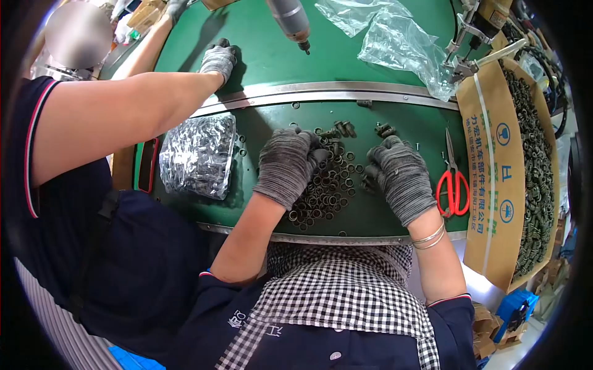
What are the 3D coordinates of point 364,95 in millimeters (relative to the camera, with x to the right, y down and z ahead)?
(132, -159, 314)

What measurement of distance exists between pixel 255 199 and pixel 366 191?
18.2 centimetres

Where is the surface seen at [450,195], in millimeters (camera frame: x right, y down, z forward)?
(292, 29, 264)

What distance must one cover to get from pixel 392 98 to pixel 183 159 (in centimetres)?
41.8

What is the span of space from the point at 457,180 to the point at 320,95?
318mm

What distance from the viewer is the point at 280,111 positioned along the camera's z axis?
355mm

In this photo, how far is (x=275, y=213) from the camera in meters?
0.254

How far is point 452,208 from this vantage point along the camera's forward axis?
262 mm

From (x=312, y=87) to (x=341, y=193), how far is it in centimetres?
20.7

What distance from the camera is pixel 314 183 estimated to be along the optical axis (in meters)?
0.322

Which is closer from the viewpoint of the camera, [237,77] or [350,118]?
[350,118]

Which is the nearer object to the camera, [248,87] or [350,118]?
[350,118]

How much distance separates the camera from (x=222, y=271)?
266 mm

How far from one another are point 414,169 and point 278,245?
14.06 inches

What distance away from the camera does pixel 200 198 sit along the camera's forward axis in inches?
15.23

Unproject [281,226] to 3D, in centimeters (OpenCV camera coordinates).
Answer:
(-2.3, 8.4, 34.0)

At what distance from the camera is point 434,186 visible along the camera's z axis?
28.5 cm

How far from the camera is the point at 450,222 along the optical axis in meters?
0.266

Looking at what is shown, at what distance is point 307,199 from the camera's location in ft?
1.051

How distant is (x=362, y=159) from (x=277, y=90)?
214 millimetres
